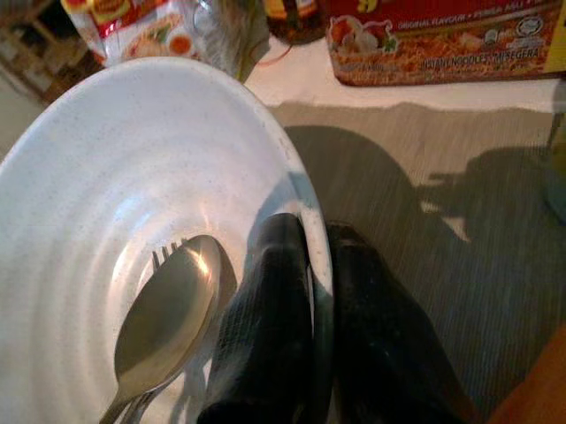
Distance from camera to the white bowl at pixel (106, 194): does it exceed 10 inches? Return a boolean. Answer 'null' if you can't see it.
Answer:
False
